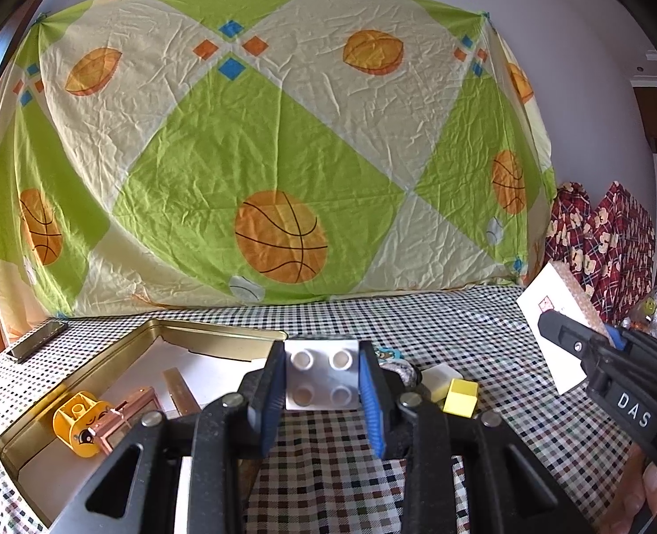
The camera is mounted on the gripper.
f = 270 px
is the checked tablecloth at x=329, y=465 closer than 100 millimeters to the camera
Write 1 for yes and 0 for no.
0
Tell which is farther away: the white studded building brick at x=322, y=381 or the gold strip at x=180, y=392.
The gold strip
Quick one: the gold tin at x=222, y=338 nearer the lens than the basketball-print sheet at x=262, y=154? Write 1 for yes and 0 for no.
1
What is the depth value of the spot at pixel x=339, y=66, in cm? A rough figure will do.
About 40 centimeters
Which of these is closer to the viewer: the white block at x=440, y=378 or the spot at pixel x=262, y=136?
The white block at x=440, y=378
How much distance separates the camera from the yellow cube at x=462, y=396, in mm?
About 205 millimeters
